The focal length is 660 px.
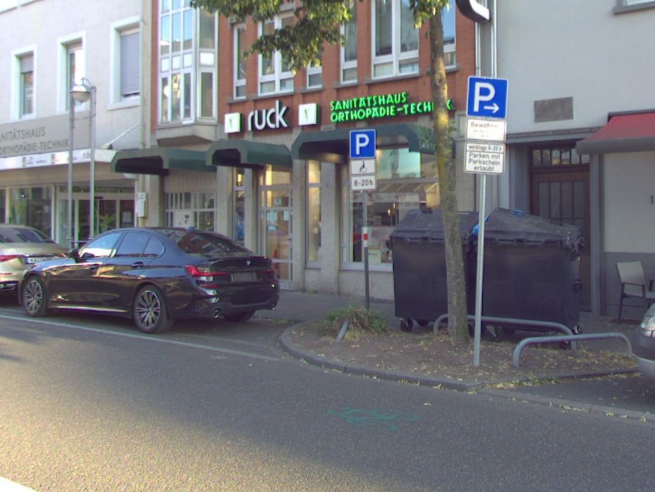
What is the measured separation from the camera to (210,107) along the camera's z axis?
17378 millimetres

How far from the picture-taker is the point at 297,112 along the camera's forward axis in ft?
44.0

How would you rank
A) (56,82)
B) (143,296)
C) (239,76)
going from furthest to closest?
(56,82), (239,76), (143,296)

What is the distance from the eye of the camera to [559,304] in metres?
7.57

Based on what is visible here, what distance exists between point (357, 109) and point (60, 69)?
10627 millimetres

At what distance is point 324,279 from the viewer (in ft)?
42.7

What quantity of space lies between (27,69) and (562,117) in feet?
54.5

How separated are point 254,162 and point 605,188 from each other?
21.0ft

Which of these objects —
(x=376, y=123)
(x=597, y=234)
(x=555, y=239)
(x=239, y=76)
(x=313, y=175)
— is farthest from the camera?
(x=239, y=76)

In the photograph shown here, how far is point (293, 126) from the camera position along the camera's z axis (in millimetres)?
13500

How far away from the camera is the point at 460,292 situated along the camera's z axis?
7.40 metres

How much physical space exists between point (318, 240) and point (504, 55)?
5373 mm

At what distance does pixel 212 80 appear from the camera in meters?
15.8

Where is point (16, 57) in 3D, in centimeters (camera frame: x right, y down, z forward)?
(-928, -553, 2033)

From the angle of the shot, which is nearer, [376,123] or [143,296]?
[143,296]

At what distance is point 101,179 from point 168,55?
3730 mm

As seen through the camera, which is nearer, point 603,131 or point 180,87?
point 603,131

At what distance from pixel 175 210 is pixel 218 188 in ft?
5.78

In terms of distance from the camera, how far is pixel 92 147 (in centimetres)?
1478

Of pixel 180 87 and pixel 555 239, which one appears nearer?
pixel 555 239

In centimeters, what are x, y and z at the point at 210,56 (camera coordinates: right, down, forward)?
(-262, -412, 1480)

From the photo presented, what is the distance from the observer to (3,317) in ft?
36.6

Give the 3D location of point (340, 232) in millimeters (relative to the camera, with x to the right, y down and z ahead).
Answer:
(264, -254, 12935)
